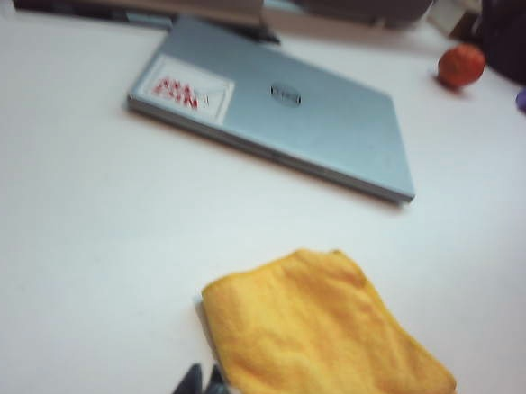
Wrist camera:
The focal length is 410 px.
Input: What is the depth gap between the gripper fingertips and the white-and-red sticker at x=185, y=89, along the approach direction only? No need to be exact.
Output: 39 cm
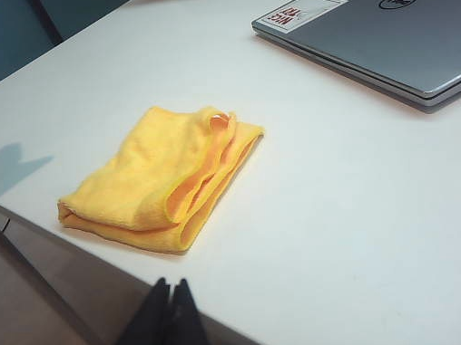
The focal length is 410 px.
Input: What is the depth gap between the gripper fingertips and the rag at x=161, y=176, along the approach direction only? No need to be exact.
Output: 22 cm
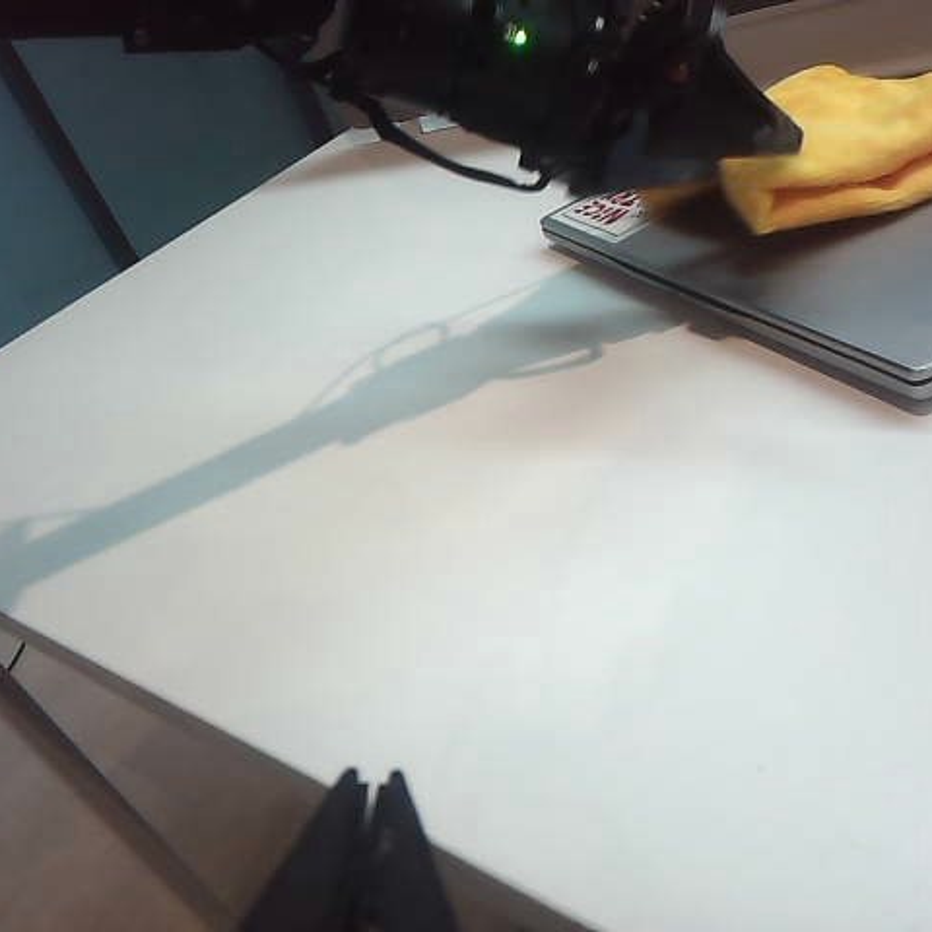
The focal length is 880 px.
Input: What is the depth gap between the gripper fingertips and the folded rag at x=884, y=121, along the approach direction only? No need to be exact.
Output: 39 cm
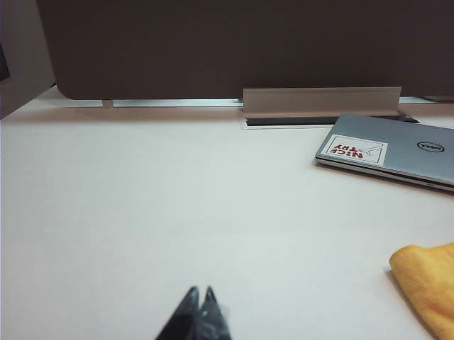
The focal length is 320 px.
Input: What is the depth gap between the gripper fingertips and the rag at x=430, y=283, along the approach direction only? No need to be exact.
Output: 13 cm
